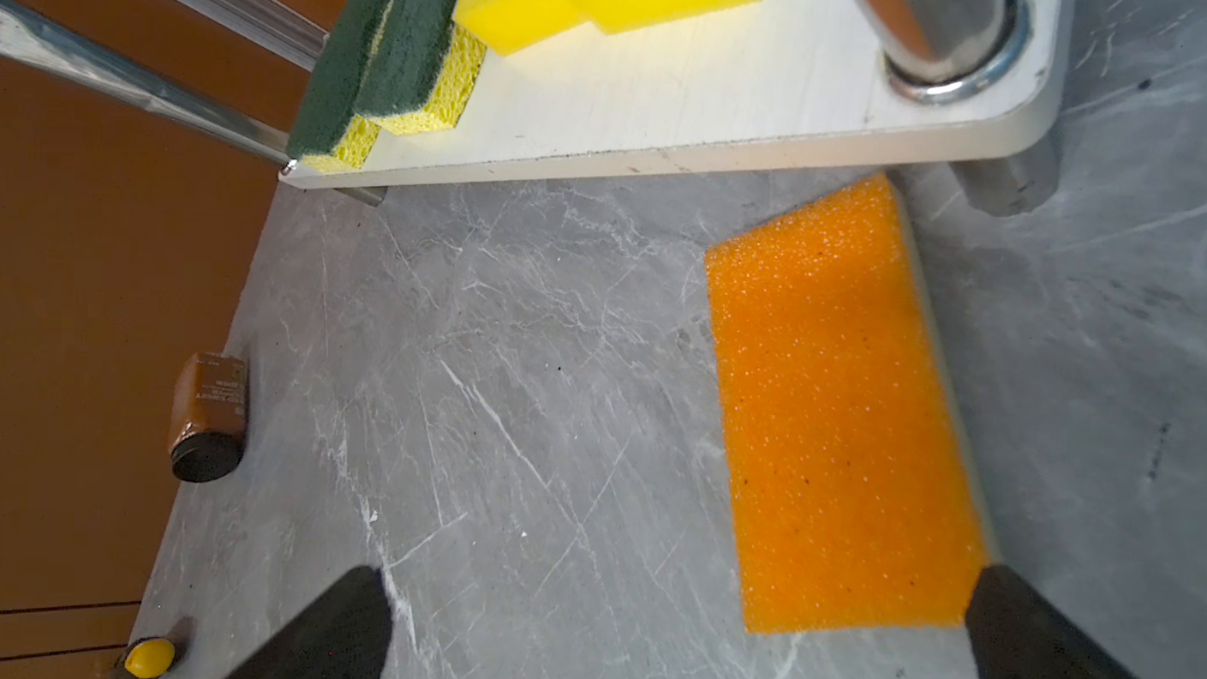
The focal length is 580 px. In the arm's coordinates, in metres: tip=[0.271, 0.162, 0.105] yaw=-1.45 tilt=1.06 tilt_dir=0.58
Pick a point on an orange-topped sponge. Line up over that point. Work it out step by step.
Orange-topped sponge: at (856, 516)
Spot straight below the gripper: (859, 577)
Gap right in the image: about 0.002 m
Gap up in the image: about 0.014 m
Image right, in the arm's axes = (cos(yaw), sin(yaw)) = (cos(-1.45), sin(-1.45)) = (0.121, -0.993)
Image up, in the arm's axes = (-sin(yaw), cos(yaw)) = (0.993, 0.121)
Move = gap right * image right + gap up * image up = 0.002 * (0.121, -0.993) + 0.014 * (0.993, 0.121) = (0.014, 0.000) m
Goal = tip + move = (0.271, 0.162) + (0.014, 0.000) = (0.285, 0.162) m
Length of the move = sqrt(0.014^2 + 0.000^2) = 0.014 m
Already lined up (within 0.02 m)? 0.014 < 0.02, so yes
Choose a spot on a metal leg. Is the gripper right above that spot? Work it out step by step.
Metal leg: at (1005, 184)
Spot straight below the gripper: (859, 577)
Gap right in the image: about 0.054 m
Gap up in the image: about 0.091 m
Image right, in the arm's axes = (cos(yaw), sin(yaw)) = (cos(-1.45), sin(-1.45)) = (0.121, -0.993)
Image up, in the arm's axes = (-sin(yaw), cos(yaw)) = (0.993, 0.121)
Move = gap right * image right + gap up * image up = 0.054 * (0.121, -0.993) + 0.091 * (0.993, 0.121) = (0.097, -0.043) m
Goal = tip + move = (0.271, 0.162) + (0.097, -0.043) = (0.368, 0.119) m
Length of the move = sqrt(0.097^2 + (-0.043)^2) = 0.106 m
Lined up (within 0.02 m)? 0.106 >= 0.02, so no
